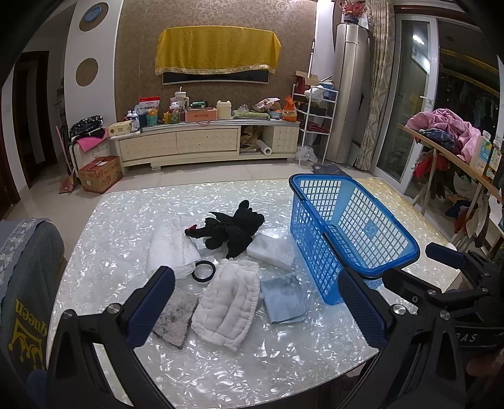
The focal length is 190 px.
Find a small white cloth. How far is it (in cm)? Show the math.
Pixel: (272, 249)
Edges: (248, 246), (294, 256)
Apparent span = √((294 − 248)² + (256 − 246)²) = 47 px
Physical span ≈ 9.5 cm
Depth = focal length × physical span ÷ apparent span = 190 × 9.5 ÷ 47 = 38.4 cm
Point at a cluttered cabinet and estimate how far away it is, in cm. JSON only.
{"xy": [205, 145], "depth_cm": 161.0}
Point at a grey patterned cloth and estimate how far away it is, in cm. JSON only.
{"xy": [176, 316], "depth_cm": 26.5}
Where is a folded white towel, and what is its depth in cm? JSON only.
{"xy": [168, 248], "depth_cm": 34.1}
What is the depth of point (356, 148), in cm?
197.3
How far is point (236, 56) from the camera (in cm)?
140.0
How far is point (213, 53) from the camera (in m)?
1.32
